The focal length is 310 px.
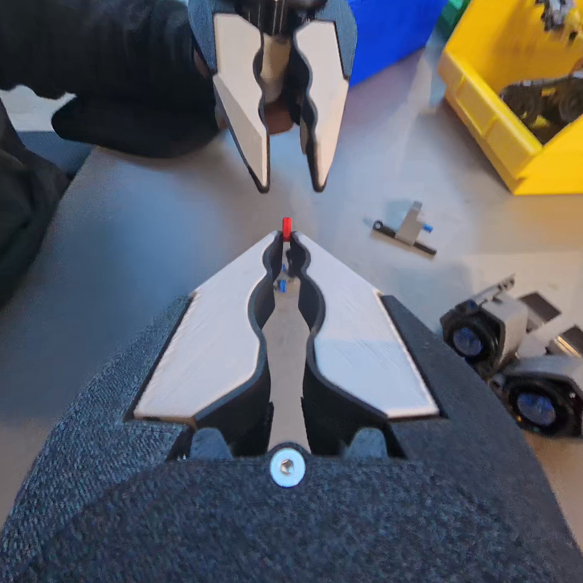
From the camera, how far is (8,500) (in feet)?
0.54

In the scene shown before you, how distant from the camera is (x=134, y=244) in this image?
0.798 feet

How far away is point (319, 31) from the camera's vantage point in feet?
0.55

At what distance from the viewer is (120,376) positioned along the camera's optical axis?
0.07m

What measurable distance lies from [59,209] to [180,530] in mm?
296

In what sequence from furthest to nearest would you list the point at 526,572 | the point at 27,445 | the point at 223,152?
the point at 223,152 > the point at 27,445 > the point at 526,572

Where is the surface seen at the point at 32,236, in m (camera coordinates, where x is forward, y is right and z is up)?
(0.222, -0.187, 0.042)

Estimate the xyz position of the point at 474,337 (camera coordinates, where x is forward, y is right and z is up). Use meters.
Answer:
(0.182, 0.105, -0.024)

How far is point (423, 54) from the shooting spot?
44.3cm

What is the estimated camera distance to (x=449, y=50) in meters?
0.34

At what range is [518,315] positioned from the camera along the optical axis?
0.576 feet

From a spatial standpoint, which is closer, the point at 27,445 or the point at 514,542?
the point at 514,542

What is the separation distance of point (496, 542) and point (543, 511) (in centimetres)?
1.3

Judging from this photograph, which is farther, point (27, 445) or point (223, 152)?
point (223, 152)

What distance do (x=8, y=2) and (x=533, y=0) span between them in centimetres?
50.3

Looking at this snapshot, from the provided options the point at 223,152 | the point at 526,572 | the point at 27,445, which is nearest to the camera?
the point at 526,572

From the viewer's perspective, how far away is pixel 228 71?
0.15m

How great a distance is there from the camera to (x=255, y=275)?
0.340 ft

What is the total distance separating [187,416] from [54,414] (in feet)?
0.55

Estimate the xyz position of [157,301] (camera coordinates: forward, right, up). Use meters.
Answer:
(0.220, -0.094, -0.005)

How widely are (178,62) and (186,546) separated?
33.9 centimetres
